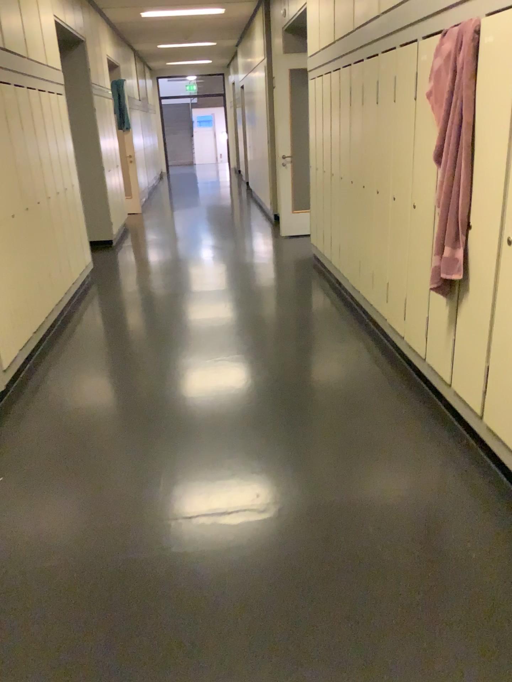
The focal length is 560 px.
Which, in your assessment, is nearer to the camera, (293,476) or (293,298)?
(293,476)

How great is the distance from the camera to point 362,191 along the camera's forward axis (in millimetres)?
3906

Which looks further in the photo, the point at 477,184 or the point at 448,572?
the point at 477,184

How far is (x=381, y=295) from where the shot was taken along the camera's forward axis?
3.68 m

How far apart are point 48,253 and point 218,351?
1537 mm

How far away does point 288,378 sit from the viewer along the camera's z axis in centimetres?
336

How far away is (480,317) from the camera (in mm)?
2322

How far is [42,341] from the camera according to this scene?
4105 millimetres

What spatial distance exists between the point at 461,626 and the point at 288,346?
7.60ft

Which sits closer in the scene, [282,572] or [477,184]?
[282,572]

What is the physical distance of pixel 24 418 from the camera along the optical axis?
122 inches

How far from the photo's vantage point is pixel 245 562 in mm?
1971

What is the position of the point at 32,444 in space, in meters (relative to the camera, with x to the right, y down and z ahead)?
(-1.11, 0.56, 2.83)

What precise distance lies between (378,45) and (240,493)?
2688 mm

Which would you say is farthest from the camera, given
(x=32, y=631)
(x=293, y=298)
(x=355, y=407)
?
(x=293, y=298)

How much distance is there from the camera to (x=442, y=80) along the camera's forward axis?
2.41 m

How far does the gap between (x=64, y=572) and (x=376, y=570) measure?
1.08 m

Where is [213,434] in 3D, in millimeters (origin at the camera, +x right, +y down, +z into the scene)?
(-206, 500, 2801)

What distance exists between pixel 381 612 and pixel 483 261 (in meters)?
1.37

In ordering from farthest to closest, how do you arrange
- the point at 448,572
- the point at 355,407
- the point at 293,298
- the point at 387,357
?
the point at 293,298 → the point at 387,357 → the point at 355,407 → the point at 448,572

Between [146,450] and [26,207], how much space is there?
6.74 ft

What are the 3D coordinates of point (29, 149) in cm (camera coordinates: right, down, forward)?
(-159, -130, 399)

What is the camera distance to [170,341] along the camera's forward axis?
4.02 m
